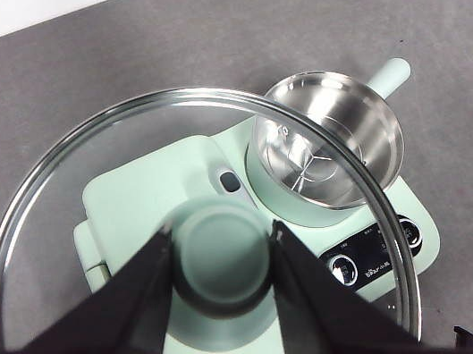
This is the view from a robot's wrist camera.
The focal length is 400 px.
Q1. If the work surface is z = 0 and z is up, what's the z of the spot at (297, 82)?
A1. roughly 144 mm

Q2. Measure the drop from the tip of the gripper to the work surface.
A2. roughly 389 mm

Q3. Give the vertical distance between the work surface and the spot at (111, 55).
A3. roughly 0 mm

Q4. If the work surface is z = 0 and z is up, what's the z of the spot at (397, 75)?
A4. roughly 120 mm

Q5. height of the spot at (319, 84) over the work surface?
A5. roughly 137 mm

